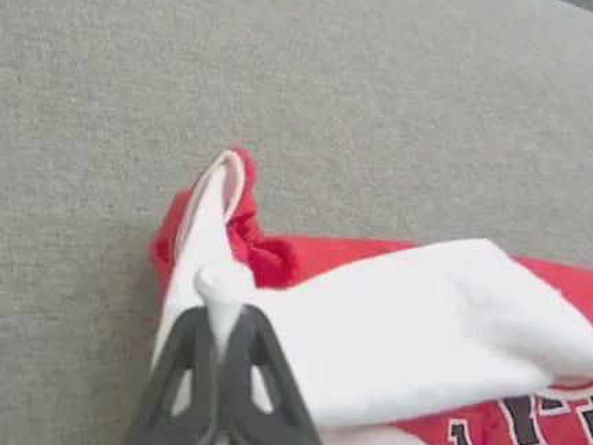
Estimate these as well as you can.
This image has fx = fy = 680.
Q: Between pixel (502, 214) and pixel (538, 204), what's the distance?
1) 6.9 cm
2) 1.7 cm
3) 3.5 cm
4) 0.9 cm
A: 3
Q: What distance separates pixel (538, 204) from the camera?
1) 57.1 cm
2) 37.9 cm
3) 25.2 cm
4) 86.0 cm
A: 2
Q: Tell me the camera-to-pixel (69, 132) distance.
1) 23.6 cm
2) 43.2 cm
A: 1
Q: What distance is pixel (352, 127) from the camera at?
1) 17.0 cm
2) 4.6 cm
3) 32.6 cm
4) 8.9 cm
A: 3
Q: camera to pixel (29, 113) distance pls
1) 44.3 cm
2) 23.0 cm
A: 2
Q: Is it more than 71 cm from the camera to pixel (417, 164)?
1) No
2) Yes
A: 1
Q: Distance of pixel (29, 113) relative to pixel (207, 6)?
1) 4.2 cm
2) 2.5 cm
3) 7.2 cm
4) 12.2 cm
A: 4
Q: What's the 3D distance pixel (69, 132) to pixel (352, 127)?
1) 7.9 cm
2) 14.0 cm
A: 2
